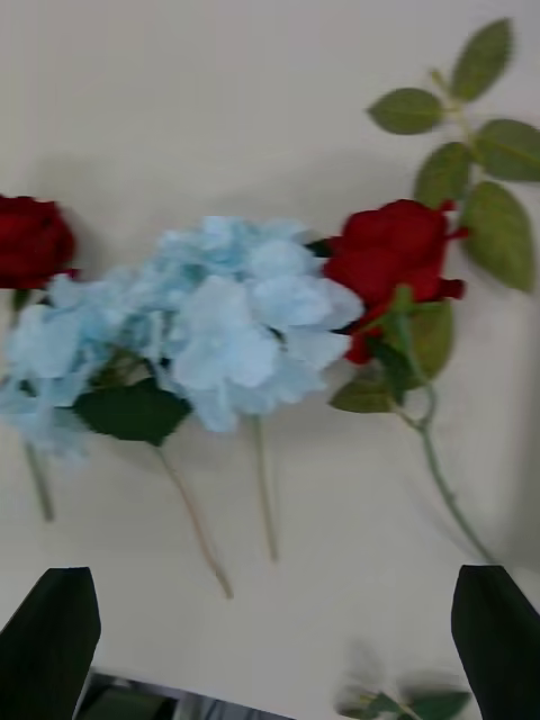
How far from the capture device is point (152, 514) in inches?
16.29

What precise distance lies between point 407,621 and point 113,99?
19.01 inches

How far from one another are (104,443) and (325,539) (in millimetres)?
216

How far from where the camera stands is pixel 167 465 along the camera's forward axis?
39.6 centimetres

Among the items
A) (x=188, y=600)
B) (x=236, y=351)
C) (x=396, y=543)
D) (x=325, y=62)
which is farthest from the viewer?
(x=188, y=600)

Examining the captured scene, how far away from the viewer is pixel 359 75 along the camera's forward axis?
11.18 inches

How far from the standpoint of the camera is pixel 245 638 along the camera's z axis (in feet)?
1.391

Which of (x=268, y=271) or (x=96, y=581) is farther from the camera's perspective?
(x=96, y=581)

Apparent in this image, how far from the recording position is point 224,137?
315mm

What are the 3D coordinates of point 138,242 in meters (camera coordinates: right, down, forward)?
(-0.099, -0.095, 0.350)

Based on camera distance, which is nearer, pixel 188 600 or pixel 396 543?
pixel 396 543

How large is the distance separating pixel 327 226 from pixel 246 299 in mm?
110

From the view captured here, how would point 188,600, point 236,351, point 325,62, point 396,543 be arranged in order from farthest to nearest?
point 188,600
point 396,543
point 325,62
point 236,351

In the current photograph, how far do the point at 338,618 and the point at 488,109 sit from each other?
41.0cm

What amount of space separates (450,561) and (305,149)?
0.333 meters

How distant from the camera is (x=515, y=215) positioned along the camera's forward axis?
10.83 inches

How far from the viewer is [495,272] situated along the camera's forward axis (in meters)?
0.284

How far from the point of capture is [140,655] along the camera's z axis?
466mm

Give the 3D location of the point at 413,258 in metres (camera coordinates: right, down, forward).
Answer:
(0.083, -0.058, 0.245)

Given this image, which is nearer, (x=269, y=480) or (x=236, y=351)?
(x=236, y=351)

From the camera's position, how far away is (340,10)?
278mm

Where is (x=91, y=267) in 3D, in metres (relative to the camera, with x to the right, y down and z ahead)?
(-0.143, -0.078, 0.366)

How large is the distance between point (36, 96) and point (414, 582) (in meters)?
0.495
